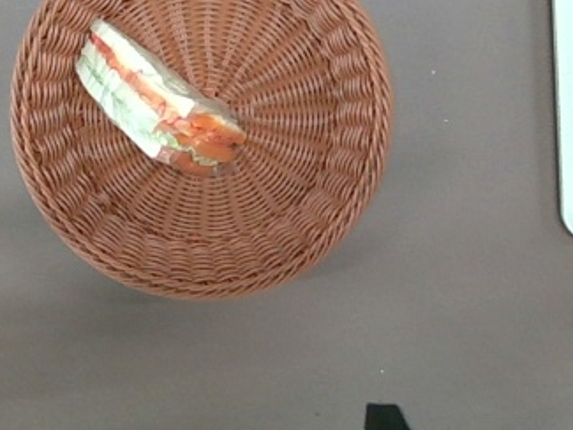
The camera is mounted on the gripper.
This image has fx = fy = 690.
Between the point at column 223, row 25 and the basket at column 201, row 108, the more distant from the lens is the point at column 223, row 25.
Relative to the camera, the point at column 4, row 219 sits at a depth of 576 millimeters.
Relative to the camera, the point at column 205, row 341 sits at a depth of 623 millimeters.
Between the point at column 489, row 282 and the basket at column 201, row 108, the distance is 325 millimeters.
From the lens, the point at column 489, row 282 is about 637 millimeters away.
